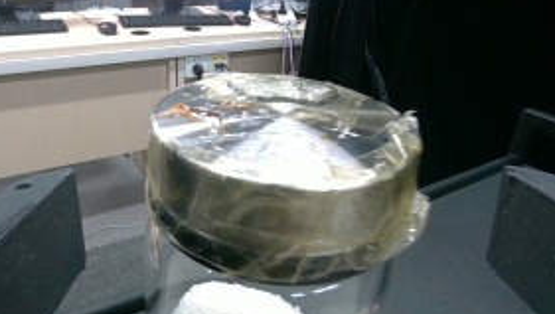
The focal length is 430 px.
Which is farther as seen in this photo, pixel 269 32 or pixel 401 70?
pixel 269 32

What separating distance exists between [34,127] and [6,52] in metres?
0.245

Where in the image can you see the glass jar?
(281, 239)

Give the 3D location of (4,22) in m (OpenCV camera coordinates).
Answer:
(-0.966, -0.476, 1.448)

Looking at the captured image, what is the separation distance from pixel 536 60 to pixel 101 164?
1838 millimetres

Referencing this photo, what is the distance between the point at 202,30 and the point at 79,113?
565 mm

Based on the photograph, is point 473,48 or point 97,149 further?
point 97,149

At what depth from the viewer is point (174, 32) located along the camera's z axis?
1580mm

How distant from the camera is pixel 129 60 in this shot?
137.9 cm

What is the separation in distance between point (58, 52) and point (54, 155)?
0.352m

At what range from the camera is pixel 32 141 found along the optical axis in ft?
4.396

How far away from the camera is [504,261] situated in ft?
0.315

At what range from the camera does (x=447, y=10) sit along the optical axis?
45.06 inches

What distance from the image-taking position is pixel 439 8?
3.814 feet

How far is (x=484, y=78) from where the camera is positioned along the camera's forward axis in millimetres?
1091

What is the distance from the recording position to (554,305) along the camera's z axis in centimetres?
8.4

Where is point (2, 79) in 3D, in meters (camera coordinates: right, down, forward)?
(-0.809, -0.227, 1.208)
